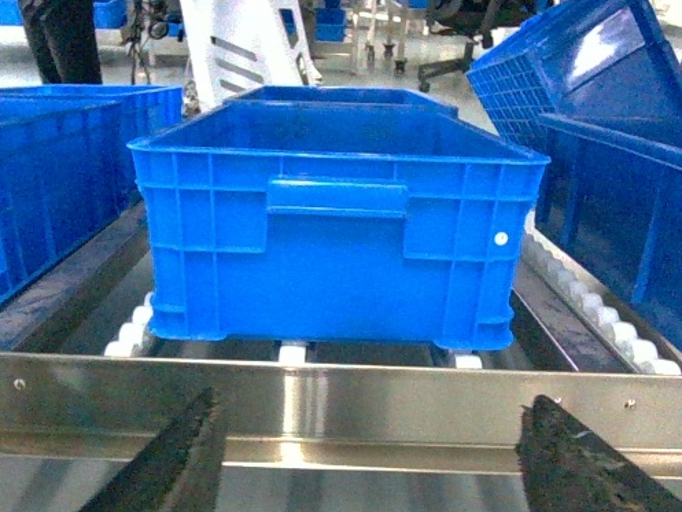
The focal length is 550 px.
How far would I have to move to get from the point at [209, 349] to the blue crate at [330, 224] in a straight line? approx 161 mm
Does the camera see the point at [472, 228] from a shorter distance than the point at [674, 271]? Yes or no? yes
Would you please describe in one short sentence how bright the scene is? The scene is brightly lit.
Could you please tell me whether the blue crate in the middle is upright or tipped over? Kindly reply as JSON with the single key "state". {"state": "upright"}
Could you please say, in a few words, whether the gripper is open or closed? It looks open.
